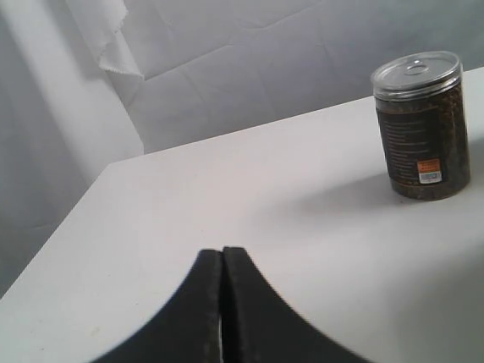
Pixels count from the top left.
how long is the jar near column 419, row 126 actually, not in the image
approximately 134 mm

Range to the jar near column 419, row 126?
approximately 351 mm

